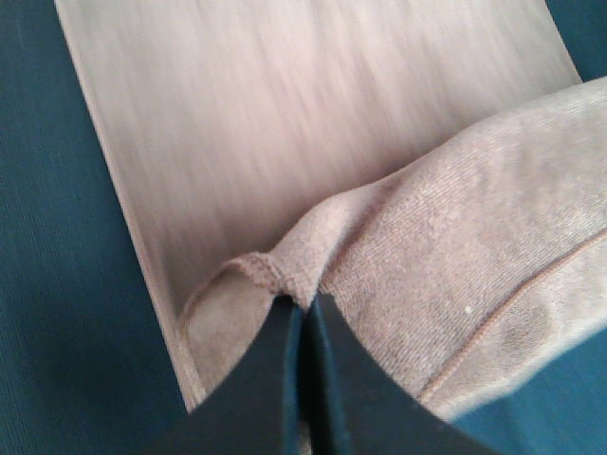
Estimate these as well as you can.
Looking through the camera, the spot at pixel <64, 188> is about 220 millimeters away.
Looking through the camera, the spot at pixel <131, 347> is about 211 millimeters away.
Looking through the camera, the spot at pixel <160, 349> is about 213 millimeters away.
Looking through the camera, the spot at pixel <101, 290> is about 214 millimeters away.
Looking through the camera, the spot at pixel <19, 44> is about 229 millimeters away.
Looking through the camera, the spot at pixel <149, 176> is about 226 millimeters away.
